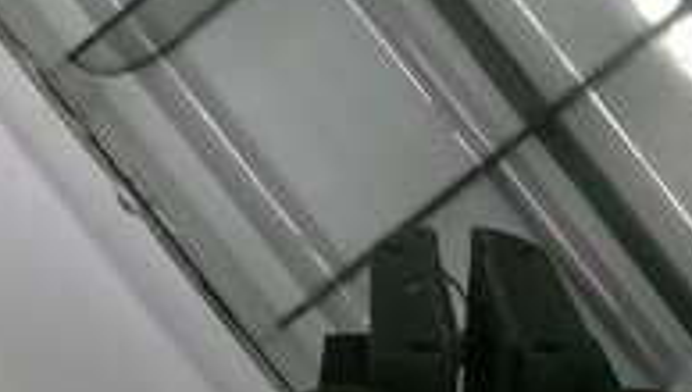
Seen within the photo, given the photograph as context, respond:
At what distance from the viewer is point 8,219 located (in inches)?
6.46

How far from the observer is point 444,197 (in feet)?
0.520

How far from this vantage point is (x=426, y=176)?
15.9 cm

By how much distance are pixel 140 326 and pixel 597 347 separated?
4.33 inches

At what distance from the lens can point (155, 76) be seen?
0.163 meters

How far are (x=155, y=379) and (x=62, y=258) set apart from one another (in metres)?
0.032

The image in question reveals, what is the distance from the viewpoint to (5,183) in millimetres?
164

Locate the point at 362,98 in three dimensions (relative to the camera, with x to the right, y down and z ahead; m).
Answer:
(0.004, -0.020, 0.160)

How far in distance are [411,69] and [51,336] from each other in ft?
0.305

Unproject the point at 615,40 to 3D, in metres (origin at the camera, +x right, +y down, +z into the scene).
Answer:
(0.055, -0.031, 0.157)

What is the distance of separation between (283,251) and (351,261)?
14 mm

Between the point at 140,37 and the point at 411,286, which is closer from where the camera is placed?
the point at 411,286

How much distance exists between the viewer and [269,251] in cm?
16.0

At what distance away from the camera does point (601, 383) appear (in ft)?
0.245

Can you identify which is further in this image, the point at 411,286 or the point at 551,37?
the point at 551,37

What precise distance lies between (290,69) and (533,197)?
2.20 inches

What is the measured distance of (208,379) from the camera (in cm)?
16.1

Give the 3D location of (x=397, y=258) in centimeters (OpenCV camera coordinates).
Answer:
(0.7, 0.8, 10.0)

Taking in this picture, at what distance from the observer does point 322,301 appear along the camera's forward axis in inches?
6.28

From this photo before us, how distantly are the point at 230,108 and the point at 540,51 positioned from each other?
0.210 ft

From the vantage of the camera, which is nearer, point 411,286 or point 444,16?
point 411,286
